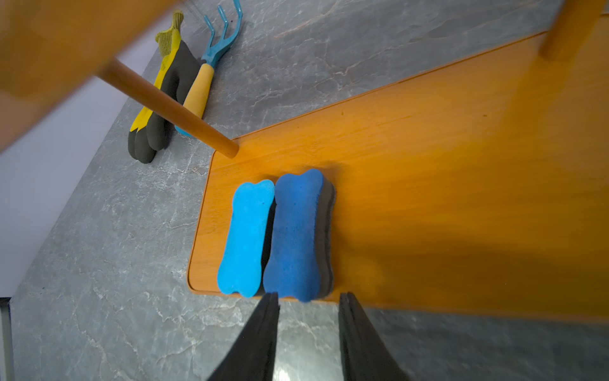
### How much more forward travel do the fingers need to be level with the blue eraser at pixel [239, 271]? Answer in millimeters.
34 millimeters

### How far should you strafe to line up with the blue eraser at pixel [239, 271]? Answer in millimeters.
42 millimeters to the left

